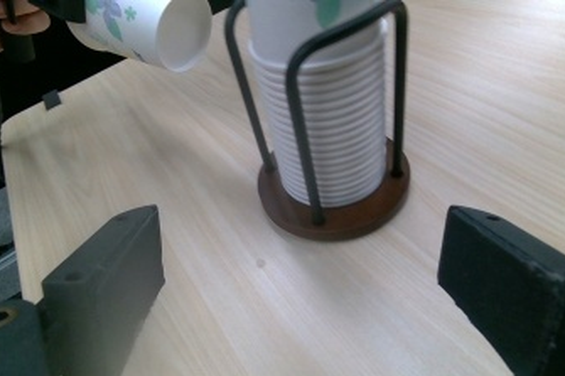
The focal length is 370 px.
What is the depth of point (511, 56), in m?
0.319
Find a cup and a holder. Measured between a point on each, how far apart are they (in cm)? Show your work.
Cup: at (156, 31), depth ≈ 21.9 cm
Holder: at (314, 223), depth ≈ 23.0 cm
Offset in the image plane ≈ 15.1 cm
Depth offset = 23.0 - 21.9 = 1.1 cm
Distance = sqrt(offset in the image plane^2 + depth offset^2) = sqrt(15.1^2 + 1.1^2) = 15.1 cm
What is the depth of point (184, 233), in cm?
26.9
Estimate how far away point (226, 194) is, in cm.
28.5
